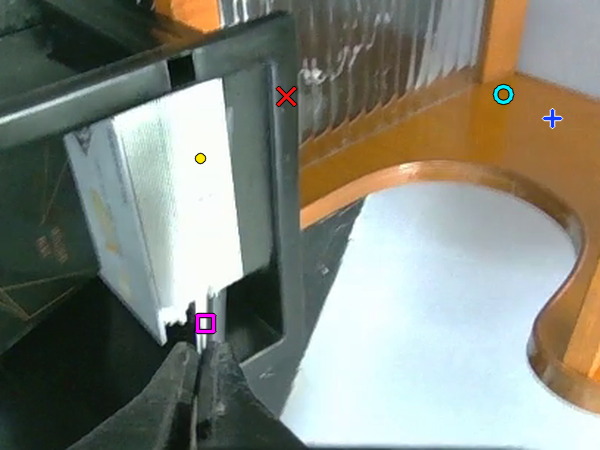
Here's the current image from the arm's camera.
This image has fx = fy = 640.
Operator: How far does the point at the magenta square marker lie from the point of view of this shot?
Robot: 22.2 cm
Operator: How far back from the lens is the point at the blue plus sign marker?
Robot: 30.4 cm
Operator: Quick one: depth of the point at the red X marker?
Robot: 17.5 cm
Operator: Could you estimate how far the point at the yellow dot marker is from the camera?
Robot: 19.0 cm
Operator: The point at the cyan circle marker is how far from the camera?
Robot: 32.4 cm
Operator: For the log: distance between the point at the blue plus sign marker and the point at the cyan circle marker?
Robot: 3.0 cm
